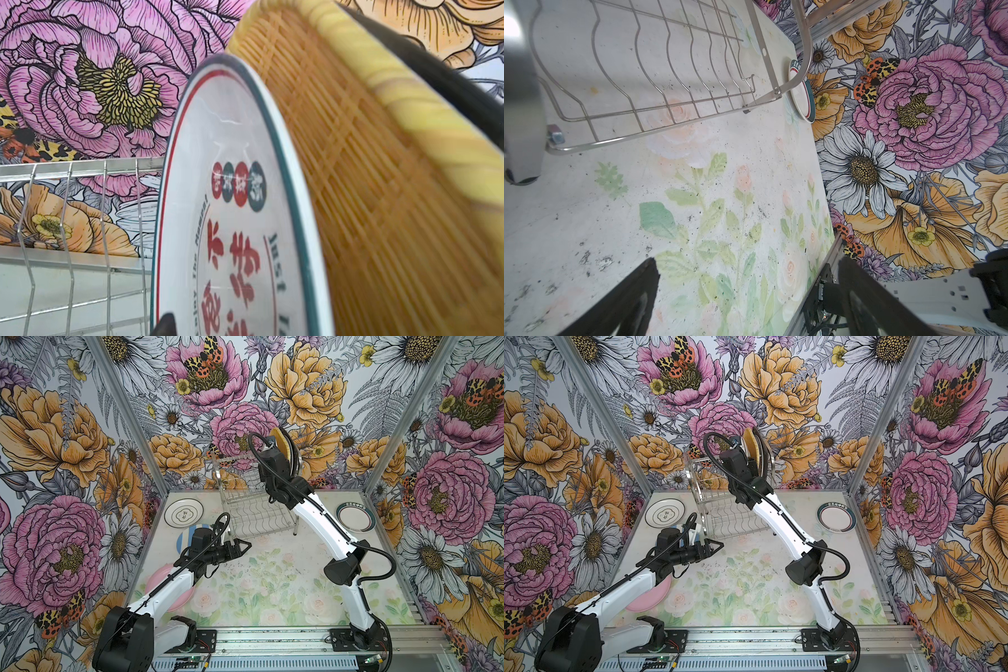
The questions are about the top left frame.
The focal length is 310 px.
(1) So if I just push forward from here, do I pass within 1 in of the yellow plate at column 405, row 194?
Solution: no
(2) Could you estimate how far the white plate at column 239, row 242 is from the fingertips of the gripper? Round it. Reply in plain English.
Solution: The Euclidean distance from the gripper fingertips to the white plate at column 239, row 242 is 0.03 m.
